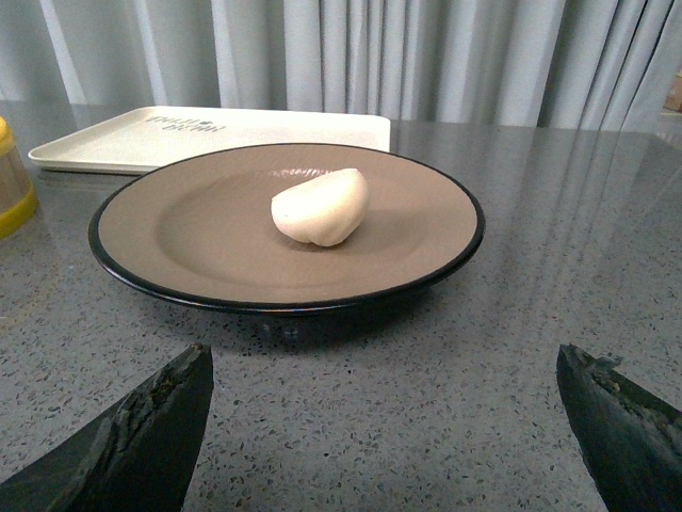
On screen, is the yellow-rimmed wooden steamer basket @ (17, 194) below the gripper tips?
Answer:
no
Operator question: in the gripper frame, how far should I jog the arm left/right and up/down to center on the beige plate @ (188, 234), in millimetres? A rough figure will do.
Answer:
104 millimetres to the left, then 48 millimetres down
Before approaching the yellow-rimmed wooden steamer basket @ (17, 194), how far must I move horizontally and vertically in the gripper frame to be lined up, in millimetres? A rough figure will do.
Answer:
262 millimetres to the left, then 50 millimetres down
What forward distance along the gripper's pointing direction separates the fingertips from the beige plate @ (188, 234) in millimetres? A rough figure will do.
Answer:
~161 millimetres
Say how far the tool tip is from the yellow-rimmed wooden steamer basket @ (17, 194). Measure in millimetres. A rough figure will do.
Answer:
~355 millimetres
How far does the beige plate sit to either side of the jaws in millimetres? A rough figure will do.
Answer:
104 millimetres to the left
